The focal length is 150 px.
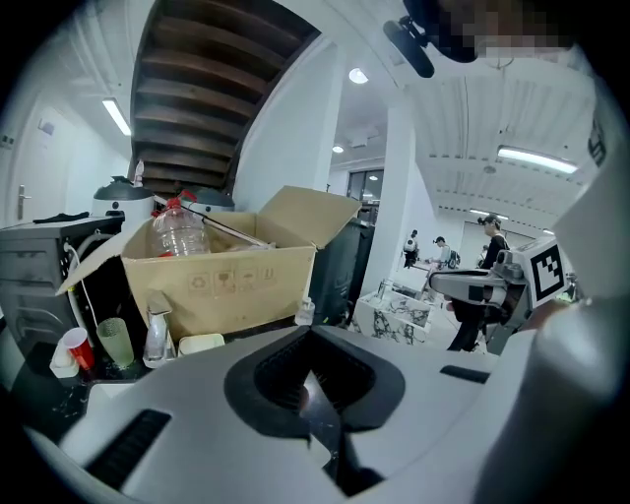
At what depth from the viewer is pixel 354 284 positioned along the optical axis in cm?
163.5

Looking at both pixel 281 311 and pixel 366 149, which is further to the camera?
pixel 366 149

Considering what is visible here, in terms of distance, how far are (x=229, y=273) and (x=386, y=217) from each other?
133.9 centimetres

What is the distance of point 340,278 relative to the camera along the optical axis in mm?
1157

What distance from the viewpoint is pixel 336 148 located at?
228.28 inches

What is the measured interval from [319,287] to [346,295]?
0.348m

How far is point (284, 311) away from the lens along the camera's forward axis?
1.705 ft

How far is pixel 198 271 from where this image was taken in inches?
11.28

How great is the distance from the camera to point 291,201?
2.481 ft

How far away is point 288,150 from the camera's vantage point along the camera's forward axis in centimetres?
91.7

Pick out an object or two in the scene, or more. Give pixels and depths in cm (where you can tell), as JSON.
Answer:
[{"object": "open cardboard box", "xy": [231, 285], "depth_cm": 34.8}, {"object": "clear plastic bottle", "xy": [179, 233]}]

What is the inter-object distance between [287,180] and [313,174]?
0.251 m

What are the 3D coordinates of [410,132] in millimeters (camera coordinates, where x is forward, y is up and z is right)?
(1046, 1149, 937)

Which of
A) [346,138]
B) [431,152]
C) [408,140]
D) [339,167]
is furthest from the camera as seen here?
[339,167]

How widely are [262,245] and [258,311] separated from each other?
24.8cm

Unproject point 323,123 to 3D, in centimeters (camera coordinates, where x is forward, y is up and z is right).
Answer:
(67.4, 71.3, 5.5)

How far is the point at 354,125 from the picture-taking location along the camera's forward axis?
14.106 feet

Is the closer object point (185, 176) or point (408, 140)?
point (408, 140)
